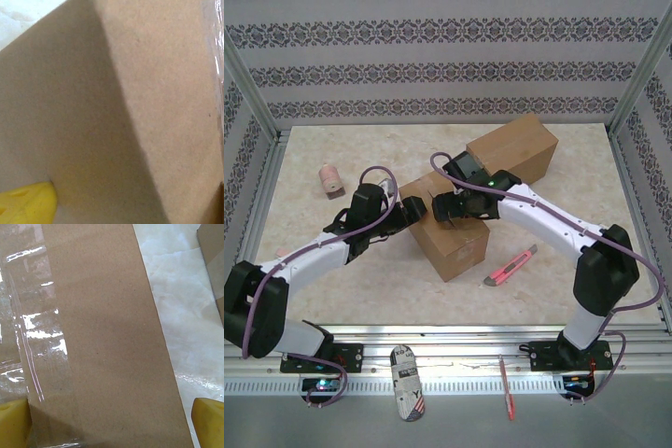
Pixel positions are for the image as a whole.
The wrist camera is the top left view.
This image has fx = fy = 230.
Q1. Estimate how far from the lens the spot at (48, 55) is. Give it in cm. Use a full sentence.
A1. From the lens, the spot at (48, 55) is about 6.7 cm away.

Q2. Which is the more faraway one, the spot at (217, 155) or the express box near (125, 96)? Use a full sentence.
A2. Between the spot at (217, 155) and the express box near (125, 96), the object deeper in the scene is the spot at (217, 155).

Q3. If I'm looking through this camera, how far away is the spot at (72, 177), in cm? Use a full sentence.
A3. The z-distance from the camera to the spot at (72, 177) is 8.6 cm.

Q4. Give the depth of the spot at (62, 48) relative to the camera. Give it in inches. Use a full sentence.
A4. From the lens, the spot at (62, 48) is about 2.5 in away.

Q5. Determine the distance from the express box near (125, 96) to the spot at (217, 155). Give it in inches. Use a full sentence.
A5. Between the express box near (125, 96) and the spot at (217, 155), the distance is 2.1 in.

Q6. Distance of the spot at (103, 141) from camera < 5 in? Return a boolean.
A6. True

